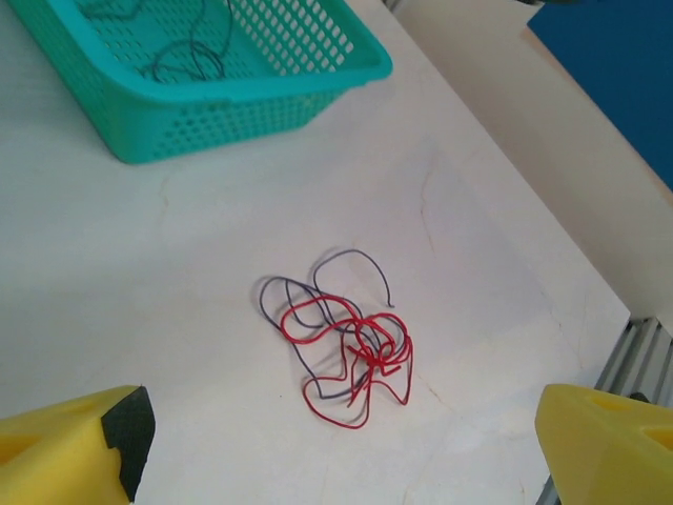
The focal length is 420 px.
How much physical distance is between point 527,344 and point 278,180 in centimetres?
31.0

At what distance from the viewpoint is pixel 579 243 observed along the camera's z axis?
690 mm

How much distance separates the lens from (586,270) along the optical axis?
60.1 centimetres

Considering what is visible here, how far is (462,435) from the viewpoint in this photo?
1.087 feet

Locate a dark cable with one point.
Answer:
(262,299)

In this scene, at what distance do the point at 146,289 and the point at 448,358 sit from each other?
0.254 m

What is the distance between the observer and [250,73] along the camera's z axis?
42.2cm

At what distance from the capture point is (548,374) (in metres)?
0.430

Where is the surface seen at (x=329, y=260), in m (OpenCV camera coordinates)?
(-0.006, 0.007, 0.354)

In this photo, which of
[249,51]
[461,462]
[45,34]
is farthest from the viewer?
[249,51]

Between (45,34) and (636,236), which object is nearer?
(45,34)

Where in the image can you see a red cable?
(370, 352)

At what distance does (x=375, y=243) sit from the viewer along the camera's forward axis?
1.295ft

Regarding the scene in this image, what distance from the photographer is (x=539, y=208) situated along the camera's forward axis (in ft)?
2.054

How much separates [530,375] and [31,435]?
1.421ft

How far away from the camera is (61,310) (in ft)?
0.757

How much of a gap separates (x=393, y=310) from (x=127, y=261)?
0.701ft

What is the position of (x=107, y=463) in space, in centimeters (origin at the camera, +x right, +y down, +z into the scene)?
(-4.4, 4.1, 7.9)

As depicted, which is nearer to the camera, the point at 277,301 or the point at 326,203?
the point at 277,301
